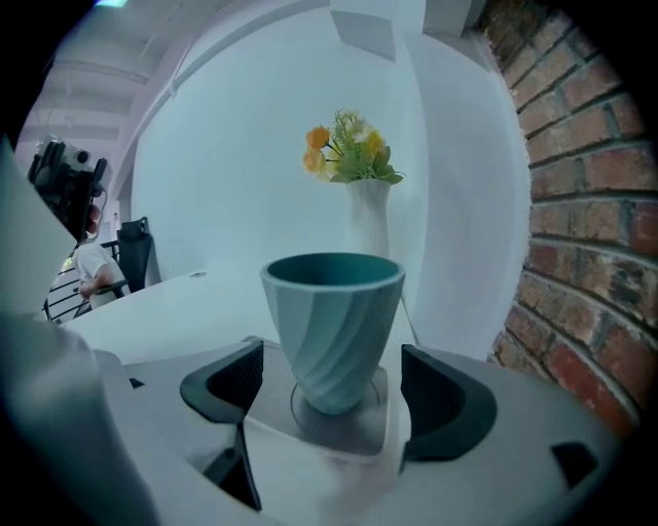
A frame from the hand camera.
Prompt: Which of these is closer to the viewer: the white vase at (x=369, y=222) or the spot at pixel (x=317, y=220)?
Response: the white vase at (x=369, y=222)

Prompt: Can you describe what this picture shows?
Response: A fisheye view past dark gripper fingers shows a ribbed vessel in front of a vase of flowers, with a brick wall on the right and part of a person on the left.

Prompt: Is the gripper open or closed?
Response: It is open.

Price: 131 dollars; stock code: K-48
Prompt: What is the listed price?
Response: The listed price is 131 dollars.

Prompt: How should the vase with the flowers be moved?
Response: Grip it gently around its body and keep it upright so the flowers don't fall out.

